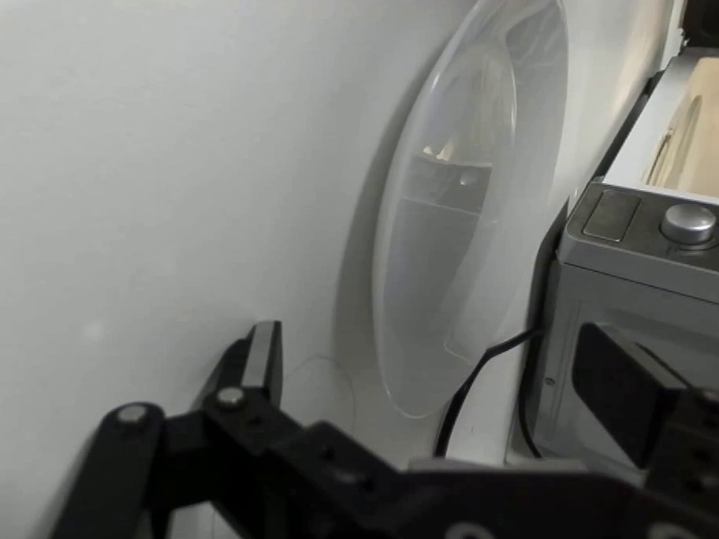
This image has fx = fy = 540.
[INFO] the surface at x=114, y=302 depth estimate: 4.3 inches.
[INFO] the surface at x=137, y=451 depth value: 3.7 inches.
[INFO] the surface at x=590, y=117 depth (from camera): 17.6 inches.
[INFO] farther of the surface at x=82, y=416 and the surface at x=478, y=25: The surface at x=478, y=25.
[INFO] distance the surface at x=137, y=451 to the surface at x=361, y=209: 4.4 inches.
